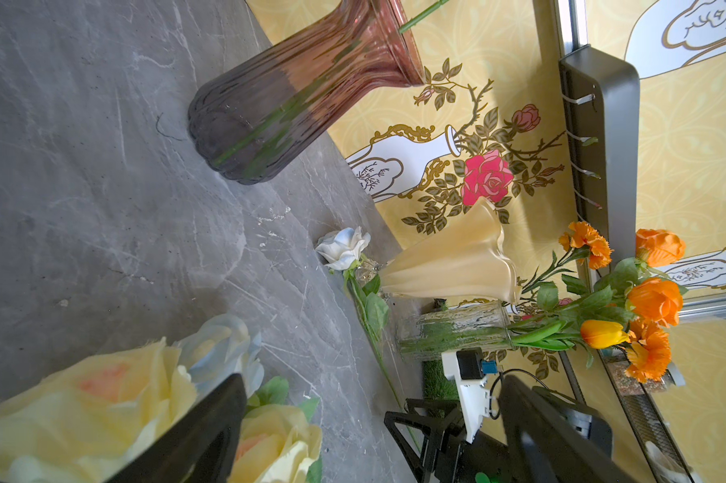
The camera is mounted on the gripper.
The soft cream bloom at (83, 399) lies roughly 4.6 in from the fingertips.
